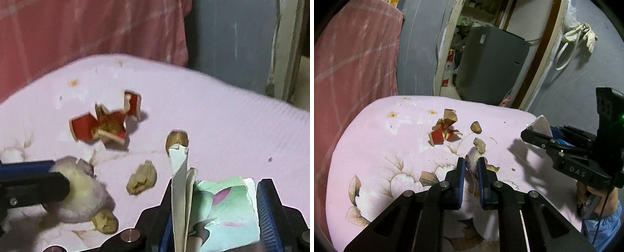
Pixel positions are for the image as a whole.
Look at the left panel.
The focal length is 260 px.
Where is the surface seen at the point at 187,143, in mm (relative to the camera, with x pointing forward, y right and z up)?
(199, 24, -13)

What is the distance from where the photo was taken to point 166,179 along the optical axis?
0.18 meters

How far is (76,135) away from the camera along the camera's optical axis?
21.3cm

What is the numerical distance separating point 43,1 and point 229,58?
0.50 meters

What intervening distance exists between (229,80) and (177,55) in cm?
20.2

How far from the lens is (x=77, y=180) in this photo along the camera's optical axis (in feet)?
0.53

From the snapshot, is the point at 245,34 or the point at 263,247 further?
the point at 245,34

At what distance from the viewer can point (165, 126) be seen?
0.719 ft

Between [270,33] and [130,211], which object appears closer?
[130,211]

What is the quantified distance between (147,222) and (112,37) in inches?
15.57

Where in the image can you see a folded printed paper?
(216, 214)

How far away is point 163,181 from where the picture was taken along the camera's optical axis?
181 mm

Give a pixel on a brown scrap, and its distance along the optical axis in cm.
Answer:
(141, 176), 18.3 cm

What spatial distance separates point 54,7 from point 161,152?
266mm

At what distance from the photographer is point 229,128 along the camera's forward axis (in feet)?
0.68

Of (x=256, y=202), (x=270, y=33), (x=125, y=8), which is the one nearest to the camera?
(x=256, y=202)

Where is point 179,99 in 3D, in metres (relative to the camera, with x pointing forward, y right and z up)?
(0.242, 0.023, 0.024)

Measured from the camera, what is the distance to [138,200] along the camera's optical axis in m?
0.17

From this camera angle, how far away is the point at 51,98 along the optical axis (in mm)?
264
